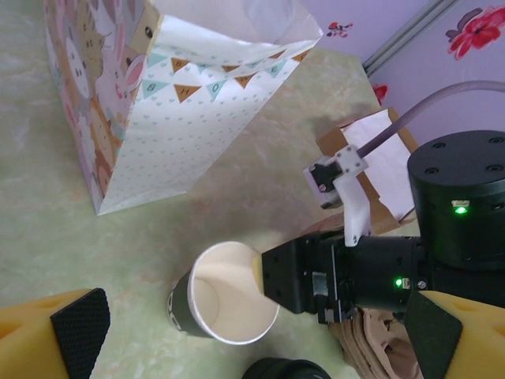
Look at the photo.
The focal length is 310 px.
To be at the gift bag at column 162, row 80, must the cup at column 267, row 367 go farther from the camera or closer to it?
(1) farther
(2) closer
2
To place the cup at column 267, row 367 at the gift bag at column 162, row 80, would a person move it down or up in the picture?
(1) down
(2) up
2
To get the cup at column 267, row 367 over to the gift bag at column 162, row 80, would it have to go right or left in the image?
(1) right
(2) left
2
